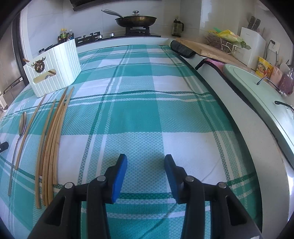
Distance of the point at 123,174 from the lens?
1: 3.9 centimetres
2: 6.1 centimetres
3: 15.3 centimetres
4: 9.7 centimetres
4
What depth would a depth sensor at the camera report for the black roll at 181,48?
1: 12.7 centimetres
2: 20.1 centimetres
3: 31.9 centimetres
3
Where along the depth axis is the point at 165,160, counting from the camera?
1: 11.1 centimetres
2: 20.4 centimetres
1
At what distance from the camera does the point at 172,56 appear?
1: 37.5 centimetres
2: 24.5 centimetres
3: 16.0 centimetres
1
